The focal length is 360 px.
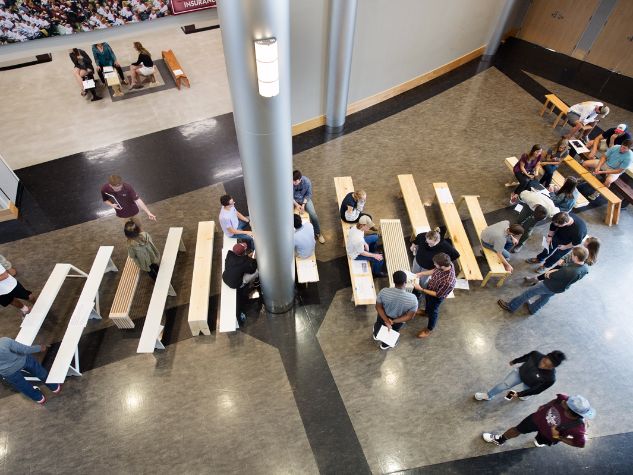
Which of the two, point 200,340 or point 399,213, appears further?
point 399,213

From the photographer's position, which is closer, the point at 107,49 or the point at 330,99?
the point at 330,99

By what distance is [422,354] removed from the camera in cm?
517

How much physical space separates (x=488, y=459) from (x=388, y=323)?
1.92 meters

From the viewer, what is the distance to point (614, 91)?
33.4 ft

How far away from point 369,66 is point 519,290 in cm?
606

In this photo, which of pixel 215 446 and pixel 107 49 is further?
pixel 107 49

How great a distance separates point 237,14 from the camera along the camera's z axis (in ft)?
8.20

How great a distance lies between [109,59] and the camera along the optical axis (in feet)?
32.1

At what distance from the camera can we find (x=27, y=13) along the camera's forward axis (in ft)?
13.1

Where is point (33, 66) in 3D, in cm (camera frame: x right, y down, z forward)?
(-870, -526, 1093)

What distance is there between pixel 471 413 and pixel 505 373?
0.81 meters

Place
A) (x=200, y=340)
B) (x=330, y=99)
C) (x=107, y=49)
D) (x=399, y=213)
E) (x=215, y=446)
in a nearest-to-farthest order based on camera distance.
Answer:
(x=215, y=446), (x=200, y=340), (x=399, y=213), (x=330, y=99), (x=107, y=49)

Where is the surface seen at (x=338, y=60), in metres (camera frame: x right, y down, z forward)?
(0.45, -3.64, 7.47)

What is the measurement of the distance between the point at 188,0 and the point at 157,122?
5.26m

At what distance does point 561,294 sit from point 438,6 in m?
7.31

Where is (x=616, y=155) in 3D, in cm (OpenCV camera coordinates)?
(556, -152, 682)

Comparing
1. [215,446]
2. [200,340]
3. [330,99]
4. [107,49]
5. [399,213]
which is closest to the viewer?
[215,446]

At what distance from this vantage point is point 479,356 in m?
5.16

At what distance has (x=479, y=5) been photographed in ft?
32.8

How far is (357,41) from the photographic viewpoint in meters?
7.95

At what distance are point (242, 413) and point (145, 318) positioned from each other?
1935mm

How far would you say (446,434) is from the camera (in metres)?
4.48
